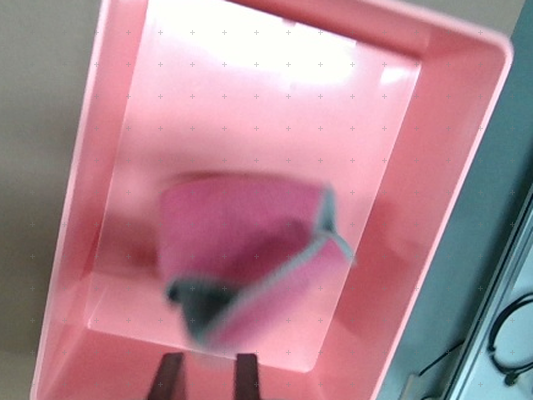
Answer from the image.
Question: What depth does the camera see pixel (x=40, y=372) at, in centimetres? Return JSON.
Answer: {"estimate_cm": 31.5}

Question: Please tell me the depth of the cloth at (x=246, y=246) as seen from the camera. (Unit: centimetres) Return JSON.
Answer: {"estimate_cm": 34.3}

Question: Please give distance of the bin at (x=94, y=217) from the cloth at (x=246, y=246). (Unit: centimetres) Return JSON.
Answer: {"estimate_cm": 11.9}

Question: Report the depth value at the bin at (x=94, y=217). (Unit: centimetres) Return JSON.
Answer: {"estimate_cm": 35.4}

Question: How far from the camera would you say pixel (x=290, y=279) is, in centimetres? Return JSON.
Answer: {"estimate_cm": 33.7}

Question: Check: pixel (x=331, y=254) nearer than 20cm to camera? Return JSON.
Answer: {"estimate": false}

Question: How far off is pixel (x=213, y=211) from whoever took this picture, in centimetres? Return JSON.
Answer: {"estimate_cm": 35.3}

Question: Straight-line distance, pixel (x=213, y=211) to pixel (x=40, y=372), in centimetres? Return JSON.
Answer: {"estimate_cm": 16.4}

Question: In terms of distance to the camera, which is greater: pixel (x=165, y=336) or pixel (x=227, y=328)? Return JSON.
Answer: {"estimate": "pixel (x=165, y=336)"}

